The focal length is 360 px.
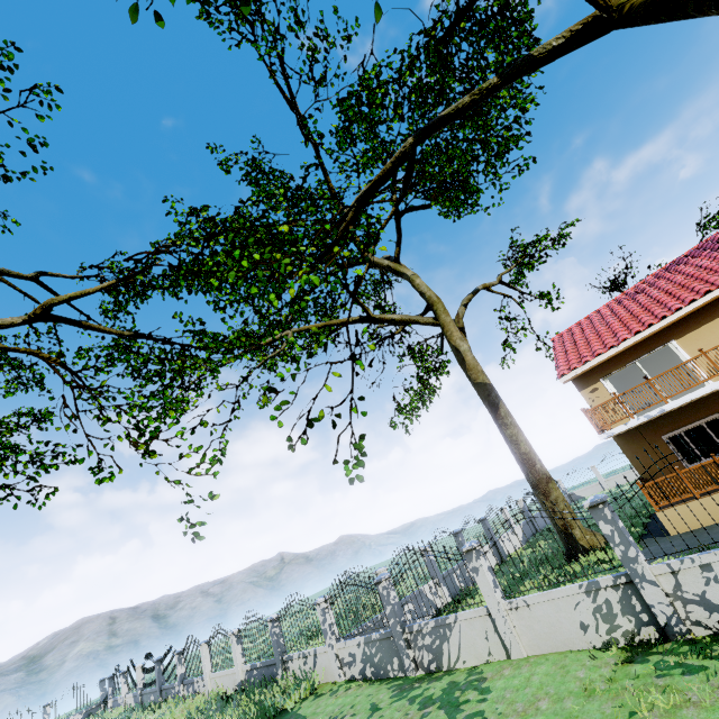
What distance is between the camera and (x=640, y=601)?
6688 millimetres

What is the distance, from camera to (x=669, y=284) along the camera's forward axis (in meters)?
16.3

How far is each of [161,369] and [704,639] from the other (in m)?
23.8

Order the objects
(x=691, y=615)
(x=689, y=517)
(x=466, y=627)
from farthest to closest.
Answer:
(x=689, y=517), (x=466, y=627), (x=691, y=615)

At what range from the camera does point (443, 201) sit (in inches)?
809

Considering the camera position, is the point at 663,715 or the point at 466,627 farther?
the point at 466,627

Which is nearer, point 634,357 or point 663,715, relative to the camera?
point 663,715

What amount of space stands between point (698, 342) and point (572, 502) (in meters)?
22.2

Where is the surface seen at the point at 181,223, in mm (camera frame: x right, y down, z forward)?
(-10665, -8175, 21531)

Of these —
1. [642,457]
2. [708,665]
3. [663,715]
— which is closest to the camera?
[663,715]

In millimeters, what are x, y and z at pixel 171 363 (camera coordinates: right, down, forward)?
(-6257, 131, 11953)

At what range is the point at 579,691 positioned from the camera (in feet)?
18.8

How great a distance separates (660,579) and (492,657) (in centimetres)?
419

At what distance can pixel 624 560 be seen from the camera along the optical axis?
6816 millimetres

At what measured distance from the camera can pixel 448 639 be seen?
29.9 ft

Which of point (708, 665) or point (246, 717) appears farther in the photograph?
point (246, 717)

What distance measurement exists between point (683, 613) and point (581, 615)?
5.59 feet

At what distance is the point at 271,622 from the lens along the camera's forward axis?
13836 mm

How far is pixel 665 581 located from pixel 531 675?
119 inches

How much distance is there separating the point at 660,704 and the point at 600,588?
257cm

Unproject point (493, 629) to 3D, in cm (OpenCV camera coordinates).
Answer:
(314, 632, 841)

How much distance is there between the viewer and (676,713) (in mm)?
4477

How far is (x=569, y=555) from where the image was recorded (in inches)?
562
